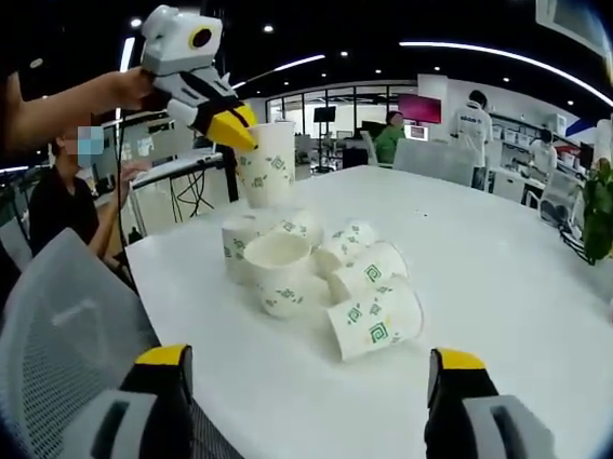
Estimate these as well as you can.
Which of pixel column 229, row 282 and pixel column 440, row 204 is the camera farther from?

pixel column 440, row 204

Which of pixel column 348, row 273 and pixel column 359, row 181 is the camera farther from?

pixel column 359, row 181

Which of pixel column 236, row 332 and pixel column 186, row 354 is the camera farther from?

pixel column 236, row 332

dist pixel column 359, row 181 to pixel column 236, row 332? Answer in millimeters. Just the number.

762

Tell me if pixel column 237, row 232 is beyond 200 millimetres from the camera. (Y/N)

Y

